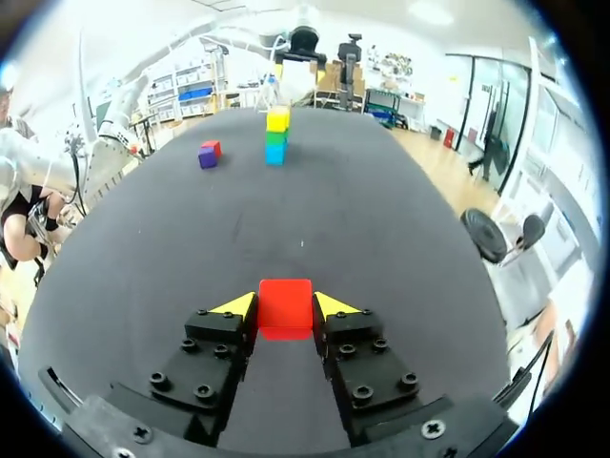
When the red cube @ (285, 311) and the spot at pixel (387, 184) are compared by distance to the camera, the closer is the red cube @ (285, 311).
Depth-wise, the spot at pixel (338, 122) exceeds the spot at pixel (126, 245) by forty centimetres.
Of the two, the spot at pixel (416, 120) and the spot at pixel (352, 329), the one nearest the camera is the spot at pixel (352, 329).
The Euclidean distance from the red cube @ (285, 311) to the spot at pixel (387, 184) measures thirty centimetres.
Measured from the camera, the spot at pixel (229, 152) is forty centimetres away.
